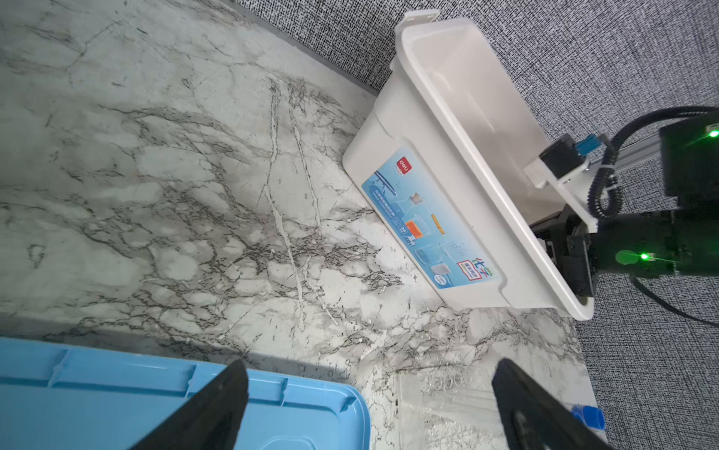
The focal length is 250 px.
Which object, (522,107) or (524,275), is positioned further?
(522,107)

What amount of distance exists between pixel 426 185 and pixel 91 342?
0.31 meters

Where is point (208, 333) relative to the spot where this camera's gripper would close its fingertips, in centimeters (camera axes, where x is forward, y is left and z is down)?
(12.2, 13.9, 3.2)

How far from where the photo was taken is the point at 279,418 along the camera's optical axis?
0.22 metres

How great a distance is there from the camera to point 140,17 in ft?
0.89

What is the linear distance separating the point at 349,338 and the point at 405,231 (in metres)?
0.14

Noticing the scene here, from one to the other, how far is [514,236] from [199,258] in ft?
0.99

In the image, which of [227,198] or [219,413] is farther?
[227,198]

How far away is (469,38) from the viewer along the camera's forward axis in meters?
0.36

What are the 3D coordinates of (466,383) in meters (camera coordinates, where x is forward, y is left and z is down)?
(0.362, -0.138, 0.204)

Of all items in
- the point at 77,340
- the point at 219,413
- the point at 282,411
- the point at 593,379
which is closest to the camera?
the point at 219,413

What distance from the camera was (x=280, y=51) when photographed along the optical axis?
0.37 m

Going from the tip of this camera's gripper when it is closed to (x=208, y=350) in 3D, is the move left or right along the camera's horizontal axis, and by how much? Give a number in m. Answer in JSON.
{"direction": "left", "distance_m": 0.137}

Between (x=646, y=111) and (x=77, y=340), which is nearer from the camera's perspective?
(x=77, y=340)

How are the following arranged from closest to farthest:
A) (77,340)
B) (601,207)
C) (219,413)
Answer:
1. (219,413)
2. (77,340)
3. (601,207)

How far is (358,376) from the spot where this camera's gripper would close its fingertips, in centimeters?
21.0

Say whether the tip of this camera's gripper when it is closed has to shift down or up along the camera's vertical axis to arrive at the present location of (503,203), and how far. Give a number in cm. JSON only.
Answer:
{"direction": "up", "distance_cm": 7.5}

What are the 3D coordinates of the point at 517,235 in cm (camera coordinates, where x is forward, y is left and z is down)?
(23.7, -13.9, 0.4)

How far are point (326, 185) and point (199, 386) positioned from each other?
0.23 metres

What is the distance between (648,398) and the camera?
0.54 metres

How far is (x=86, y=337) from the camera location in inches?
7.00

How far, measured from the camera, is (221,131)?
0.28 metres

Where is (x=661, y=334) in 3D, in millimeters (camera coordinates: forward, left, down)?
(549, -639, 212)

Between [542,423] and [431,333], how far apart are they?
30.8cm

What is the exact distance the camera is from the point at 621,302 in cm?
61.0

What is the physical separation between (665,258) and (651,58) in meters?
0.46

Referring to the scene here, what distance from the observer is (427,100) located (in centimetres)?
22.2
